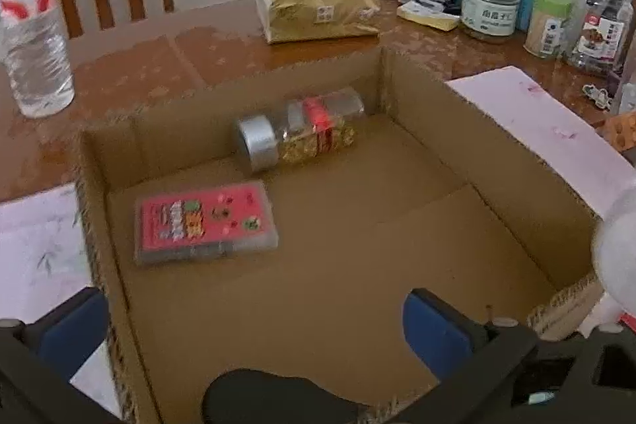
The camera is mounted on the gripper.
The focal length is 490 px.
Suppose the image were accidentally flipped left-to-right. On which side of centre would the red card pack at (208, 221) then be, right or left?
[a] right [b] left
a
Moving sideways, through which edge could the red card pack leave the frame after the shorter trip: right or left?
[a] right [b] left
b
